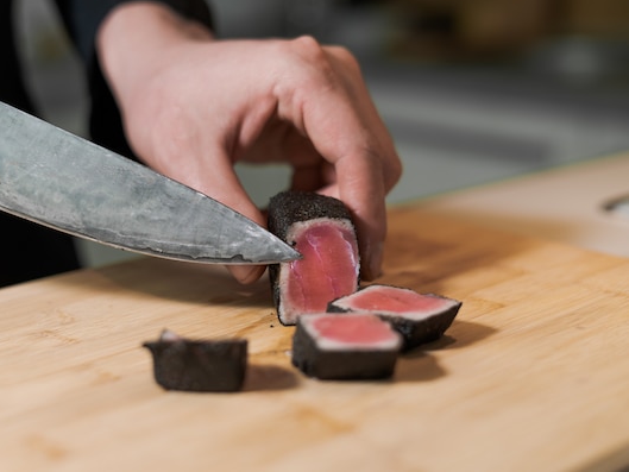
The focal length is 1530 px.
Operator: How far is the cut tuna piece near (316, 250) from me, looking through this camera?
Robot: Around 59.1 cm
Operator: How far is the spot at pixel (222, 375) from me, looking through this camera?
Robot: Around 51.7 cm
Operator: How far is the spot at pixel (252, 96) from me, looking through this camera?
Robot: Around 62.9 cm
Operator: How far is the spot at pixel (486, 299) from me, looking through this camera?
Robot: Around 60.9 cm
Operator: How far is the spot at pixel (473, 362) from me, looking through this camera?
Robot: Around 54.2 cm
